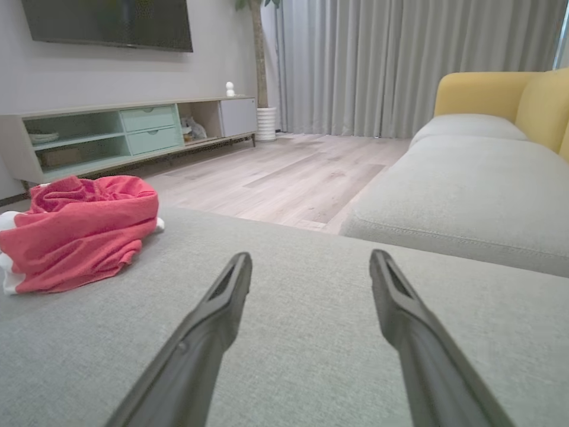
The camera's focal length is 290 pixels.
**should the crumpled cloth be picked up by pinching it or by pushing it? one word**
pinching

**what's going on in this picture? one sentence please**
a gripper is reaching over a grey cushioned surface with a crumpled pinkish-red and white cloth on it, in a living room with a tv, a low cabinet and a yellow and grey sofa.

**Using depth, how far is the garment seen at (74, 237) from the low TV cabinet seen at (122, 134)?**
approx 1.94 meters

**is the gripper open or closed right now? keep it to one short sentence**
the gripper is open.

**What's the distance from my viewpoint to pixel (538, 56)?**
2.57 meters.

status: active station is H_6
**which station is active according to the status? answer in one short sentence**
the active station is H_6.

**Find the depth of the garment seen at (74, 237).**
0.34 meters or so.

